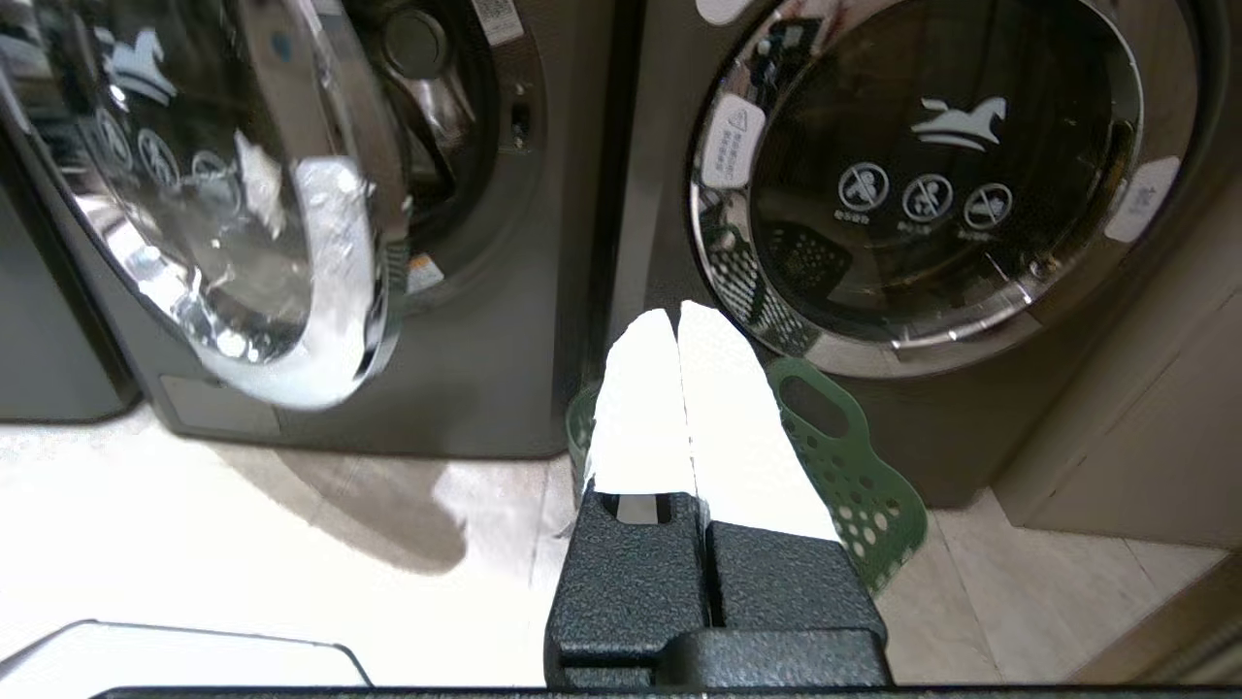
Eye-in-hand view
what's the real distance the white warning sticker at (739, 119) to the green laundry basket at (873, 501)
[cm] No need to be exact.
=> approx 48 centimeters
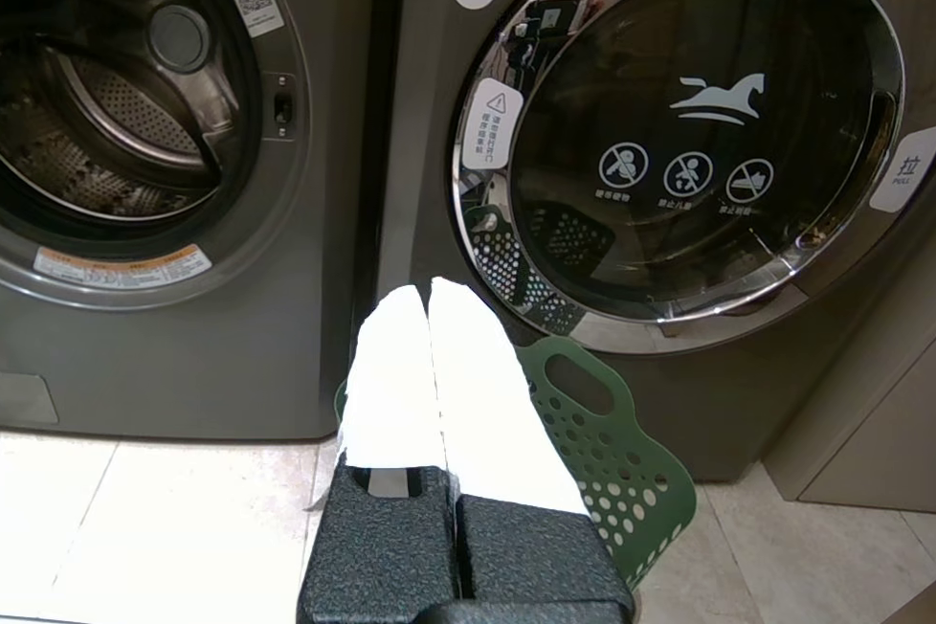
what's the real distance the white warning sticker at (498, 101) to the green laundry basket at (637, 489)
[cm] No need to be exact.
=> approx 50 centimeters
